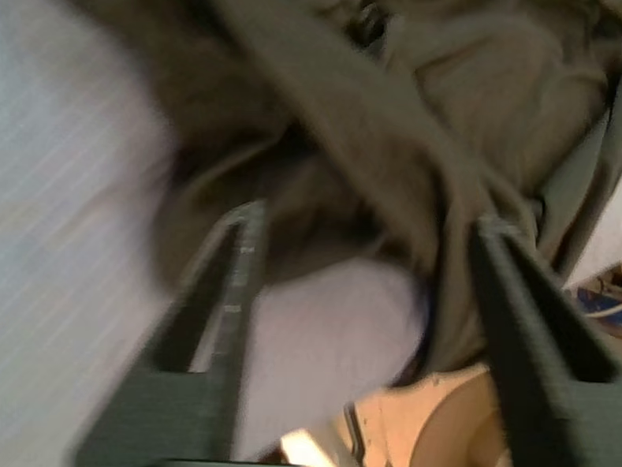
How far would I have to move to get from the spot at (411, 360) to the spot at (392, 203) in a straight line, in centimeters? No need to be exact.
That's roughly 16 centimeters.
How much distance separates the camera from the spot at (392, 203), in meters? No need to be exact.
It's roughly 0.25 meters from the lens.
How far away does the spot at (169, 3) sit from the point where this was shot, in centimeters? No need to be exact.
It's roughly 20 centimeters from the lens.
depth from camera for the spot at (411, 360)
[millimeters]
364 millimeters or so.
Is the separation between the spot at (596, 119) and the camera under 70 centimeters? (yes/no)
yes
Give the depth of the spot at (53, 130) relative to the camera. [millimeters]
That's 203 millimeters.
